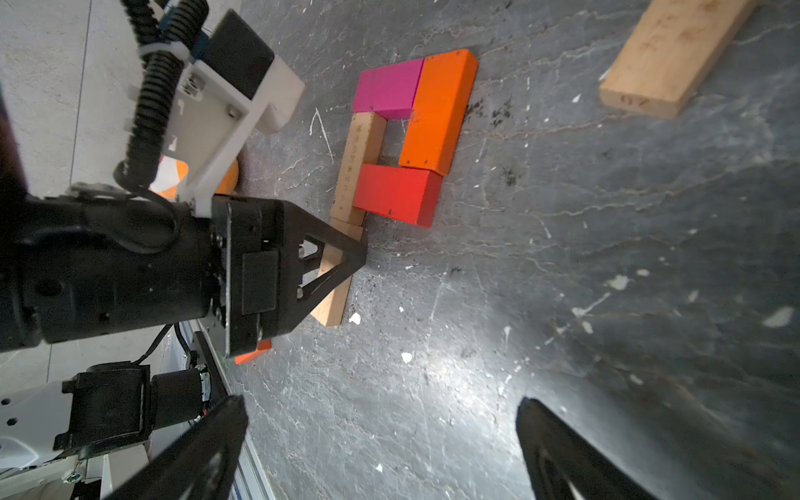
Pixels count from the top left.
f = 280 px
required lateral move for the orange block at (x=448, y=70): right
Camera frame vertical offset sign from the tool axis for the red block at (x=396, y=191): up
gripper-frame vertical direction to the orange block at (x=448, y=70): up
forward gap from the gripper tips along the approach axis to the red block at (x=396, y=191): 112mm
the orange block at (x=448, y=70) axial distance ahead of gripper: 122mm
